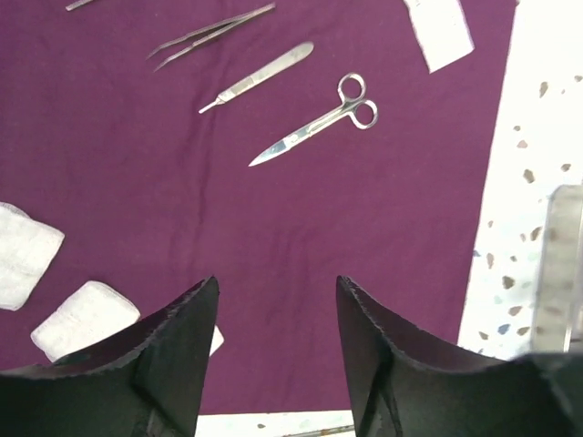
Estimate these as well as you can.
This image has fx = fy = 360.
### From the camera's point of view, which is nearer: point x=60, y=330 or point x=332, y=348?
Point x=60, y=330

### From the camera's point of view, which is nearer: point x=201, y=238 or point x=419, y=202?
Point x=201, y=238

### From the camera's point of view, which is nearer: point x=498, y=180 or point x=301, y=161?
Point x=301, y=161

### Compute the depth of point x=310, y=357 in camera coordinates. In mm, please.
341 mm

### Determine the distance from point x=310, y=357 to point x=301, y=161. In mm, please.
186 mm

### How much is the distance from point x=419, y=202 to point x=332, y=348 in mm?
172 mm

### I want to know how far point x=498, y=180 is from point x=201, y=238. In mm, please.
330 mm

